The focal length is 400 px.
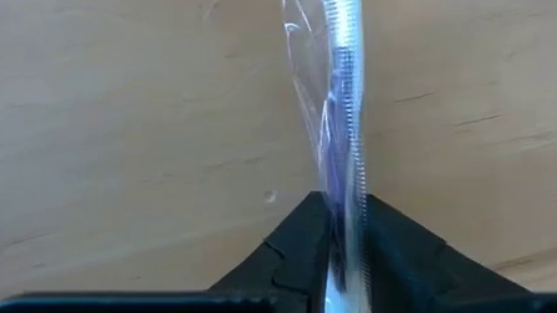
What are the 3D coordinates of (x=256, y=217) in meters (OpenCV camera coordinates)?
(-0.006, 0.018, 0.119)

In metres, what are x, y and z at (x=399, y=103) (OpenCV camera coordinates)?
(0.036, -0.016, 0.116)

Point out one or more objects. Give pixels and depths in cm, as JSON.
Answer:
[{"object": "purple-accented handle", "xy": [342, 98], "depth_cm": 10.3}, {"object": "pale wooden table", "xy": [91, 98], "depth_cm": 10.9}]

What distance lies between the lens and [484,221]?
0.413 feet

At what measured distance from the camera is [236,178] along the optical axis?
0.12m

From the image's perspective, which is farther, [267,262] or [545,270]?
[545,270]

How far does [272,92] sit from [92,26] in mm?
50

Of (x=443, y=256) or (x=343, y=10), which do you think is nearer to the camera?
(x=443, y=256)

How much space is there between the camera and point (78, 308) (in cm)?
3.7

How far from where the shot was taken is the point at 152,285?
12.0 cm

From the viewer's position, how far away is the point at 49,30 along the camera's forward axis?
0.10 meters

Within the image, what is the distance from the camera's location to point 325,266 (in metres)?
0.08

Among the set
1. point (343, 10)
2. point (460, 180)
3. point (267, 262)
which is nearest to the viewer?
point (267, 262)

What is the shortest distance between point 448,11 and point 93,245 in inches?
4.79

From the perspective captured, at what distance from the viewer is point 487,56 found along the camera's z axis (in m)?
0.12

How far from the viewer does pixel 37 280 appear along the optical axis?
118mm

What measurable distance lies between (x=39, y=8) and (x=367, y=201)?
96mm
